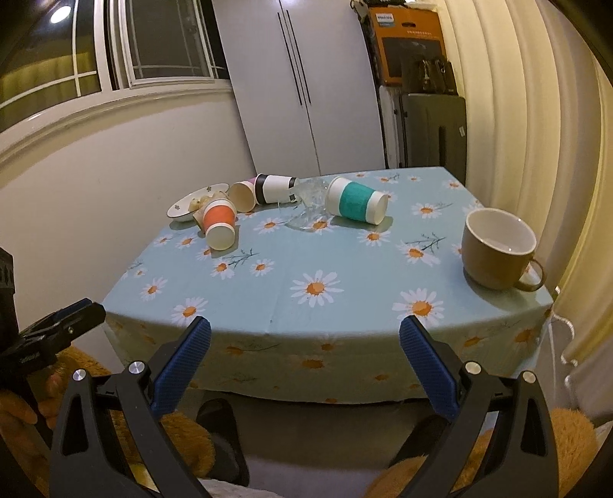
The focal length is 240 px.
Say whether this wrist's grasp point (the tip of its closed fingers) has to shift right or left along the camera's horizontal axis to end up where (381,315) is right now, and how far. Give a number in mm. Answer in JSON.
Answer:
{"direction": "right", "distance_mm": 84}

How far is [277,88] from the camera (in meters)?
1.36

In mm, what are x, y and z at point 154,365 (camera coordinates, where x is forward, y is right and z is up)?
(68, -56, -41)

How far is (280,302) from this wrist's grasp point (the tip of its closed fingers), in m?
0.16

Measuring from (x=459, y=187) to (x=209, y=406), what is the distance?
0.85 metres

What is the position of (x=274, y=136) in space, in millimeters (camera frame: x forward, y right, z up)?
(1600, -215, 884)

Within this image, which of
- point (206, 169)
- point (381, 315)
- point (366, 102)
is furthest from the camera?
point (366, 102)

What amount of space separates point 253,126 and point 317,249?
1.59 meters

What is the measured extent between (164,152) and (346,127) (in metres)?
1.21

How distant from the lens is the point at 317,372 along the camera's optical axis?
0.29 metres

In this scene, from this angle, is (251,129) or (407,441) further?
(251,129)

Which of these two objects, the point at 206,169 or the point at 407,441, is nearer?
the point at 407,441

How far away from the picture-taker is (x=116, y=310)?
33.9 cm

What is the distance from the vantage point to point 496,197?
0.85 metres

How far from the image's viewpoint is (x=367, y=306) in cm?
25.5

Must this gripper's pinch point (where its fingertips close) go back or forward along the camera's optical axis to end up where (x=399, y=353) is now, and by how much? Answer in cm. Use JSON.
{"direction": "forward", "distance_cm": 10.4}

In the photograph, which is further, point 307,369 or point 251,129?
point 251,129

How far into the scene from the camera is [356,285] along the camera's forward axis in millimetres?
284

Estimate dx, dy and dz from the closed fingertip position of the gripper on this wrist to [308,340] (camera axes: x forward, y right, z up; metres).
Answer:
(0.115, 0.004, -0.057)

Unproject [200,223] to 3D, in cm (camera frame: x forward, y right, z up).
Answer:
(47.5, -22.4, 6.6)

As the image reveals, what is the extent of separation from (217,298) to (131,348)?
28.6 centimetres

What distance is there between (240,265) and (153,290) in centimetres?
18.0

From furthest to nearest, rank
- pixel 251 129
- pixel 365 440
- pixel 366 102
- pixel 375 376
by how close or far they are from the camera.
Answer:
pixel 251 129 > pixel 366 102 > pixel 365 440 > pixel 375 376

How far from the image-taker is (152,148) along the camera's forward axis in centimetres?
79.7

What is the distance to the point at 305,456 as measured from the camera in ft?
1.38

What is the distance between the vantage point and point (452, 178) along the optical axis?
481 millimetres

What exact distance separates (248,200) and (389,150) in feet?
4.45
